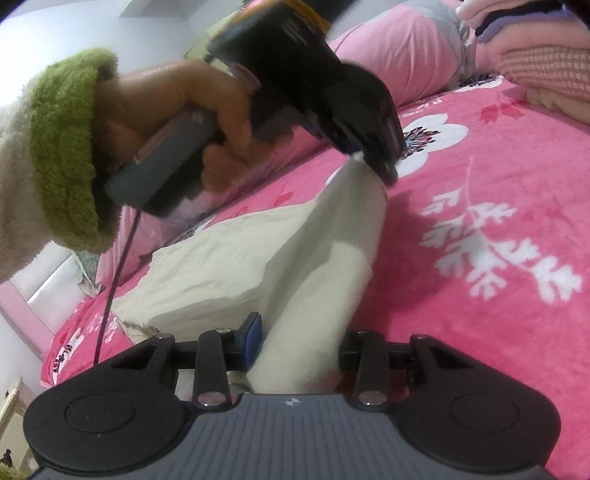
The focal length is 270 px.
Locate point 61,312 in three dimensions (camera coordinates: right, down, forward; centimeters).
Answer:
(-96.6, 24.5, 81.9)

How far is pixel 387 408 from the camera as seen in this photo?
0.172 ft

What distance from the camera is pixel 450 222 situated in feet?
0.57

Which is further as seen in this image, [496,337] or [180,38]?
[180,38]

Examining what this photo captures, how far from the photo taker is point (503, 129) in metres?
0.24

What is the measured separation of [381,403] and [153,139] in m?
0.14

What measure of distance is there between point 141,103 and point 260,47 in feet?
0.21

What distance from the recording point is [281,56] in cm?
10.6

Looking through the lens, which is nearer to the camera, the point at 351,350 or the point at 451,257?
the point at 351,350

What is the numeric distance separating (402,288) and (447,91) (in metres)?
0.61

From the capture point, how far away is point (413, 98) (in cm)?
51.8

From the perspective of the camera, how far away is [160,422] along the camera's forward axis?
1.74 inches

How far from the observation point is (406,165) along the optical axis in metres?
0.31

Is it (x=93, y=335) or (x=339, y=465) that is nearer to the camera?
(x=339, y=465)

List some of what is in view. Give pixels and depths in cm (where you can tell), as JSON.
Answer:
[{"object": "plain pink pillow", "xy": [406, 52], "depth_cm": 43.8}, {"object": "fuzzy green cuff", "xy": [63, 148]}, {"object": "cream-coloured soft cloth garment", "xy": [229, 255]}]

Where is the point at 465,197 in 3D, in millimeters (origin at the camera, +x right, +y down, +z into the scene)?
(140, -46, 188)

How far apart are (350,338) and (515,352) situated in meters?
0.07

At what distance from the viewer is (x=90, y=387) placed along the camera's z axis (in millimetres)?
48
